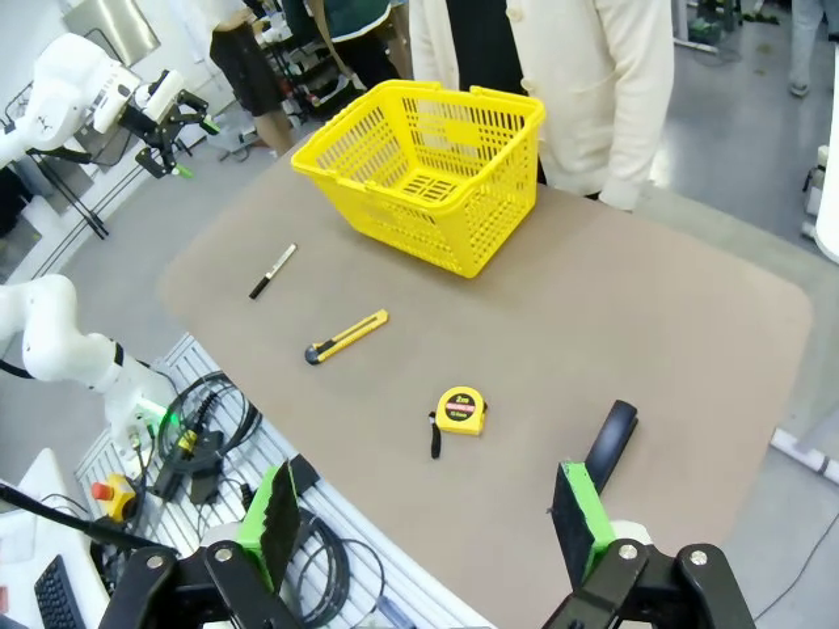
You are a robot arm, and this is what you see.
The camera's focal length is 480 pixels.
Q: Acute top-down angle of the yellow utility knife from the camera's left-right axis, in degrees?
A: 27
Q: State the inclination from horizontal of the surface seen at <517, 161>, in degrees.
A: 78
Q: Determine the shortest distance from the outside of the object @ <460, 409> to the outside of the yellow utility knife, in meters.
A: 0.174
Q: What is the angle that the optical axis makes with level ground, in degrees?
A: 50
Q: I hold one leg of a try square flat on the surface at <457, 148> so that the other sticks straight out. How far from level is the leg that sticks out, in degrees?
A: 6
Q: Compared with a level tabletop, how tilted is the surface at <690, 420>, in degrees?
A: 0
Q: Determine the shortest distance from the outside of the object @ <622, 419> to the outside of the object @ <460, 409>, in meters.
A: 0.135
